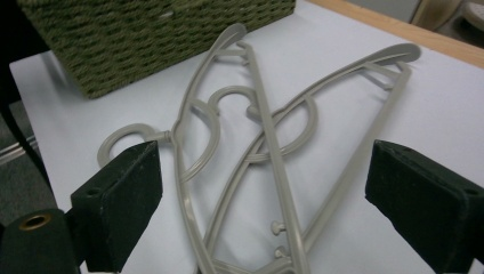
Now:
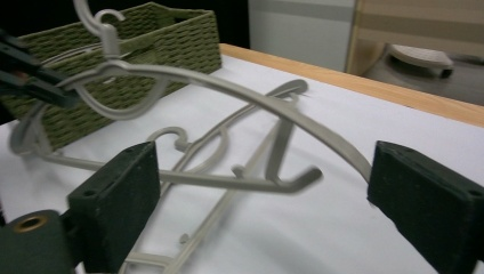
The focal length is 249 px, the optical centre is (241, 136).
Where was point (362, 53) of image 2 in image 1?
[431, 12]
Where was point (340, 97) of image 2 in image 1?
[462, 74]
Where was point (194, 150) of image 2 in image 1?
[275, 123]
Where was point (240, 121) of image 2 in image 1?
[327, 90]
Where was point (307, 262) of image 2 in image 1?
out of view
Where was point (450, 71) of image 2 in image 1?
out of view
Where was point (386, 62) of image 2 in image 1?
[454, 27]
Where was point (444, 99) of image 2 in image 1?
out of view
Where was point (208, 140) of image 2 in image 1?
[290, 112]
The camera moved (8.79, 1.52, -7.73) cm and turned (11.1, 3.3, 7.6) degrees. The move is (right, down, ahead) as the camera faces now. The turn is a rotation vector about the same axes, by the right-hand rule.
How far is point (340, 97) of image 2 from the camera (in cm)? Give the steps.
In image 1: (462, 74)
Lens distortion: small
Without the rotation = (462, 74) rotated by (-11.1, -3.3, -7.6) degrees = (424, 100)
Parallax in x = 424 - 340 = 84 px
Pixels from centre = 424 - 241 = 183 px
Depth = (focal length * move right - pixels from centre * move ahead) / parallax = (249 * 8.79 - 183 * (-7.73)) / 84 = (2188.71 - (-1414.59)) / 84 = 3603.3 / 84 = 42.9 cm
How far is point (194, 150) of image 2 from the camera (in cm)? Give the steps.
In image 1: (275, 123)
Lens distortion: small
Without the rotation = (275, 123) rotated by (-11.1, -3.3, -7.6) degrees = (262, 168)
Parallax in x = 262 - 194 = 68 px
Pixels from centre = 262 - 241 = 21 px
Depth = (focal length * move right - pixels from centre * move ahead) / parallax = (249 * 8.79 - 21 * (-7.73)) / 68 = (2188.71 - (-162.33)) / 68 = 2351.04 / 68 = 34.6 cm
